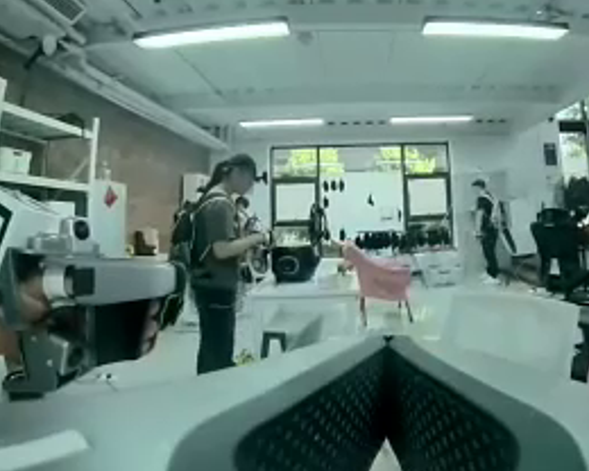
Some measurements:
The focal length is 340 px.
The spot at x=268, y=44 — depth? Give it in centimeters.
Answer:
around 310.4 centimeters
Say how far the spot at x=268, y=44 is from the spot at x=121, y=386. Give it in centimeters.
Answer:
around 315.0 centimeters
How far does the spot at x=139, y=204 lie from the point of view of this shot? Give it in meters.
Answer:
around 4.530 meters
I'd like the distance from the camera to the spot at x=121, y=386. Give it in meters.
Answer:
around 2.447 meters
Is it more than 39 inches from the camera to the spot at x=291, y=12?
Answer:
yes
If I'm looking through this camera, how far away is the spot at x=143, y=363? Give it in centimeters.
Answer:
around 290.2 centimeters
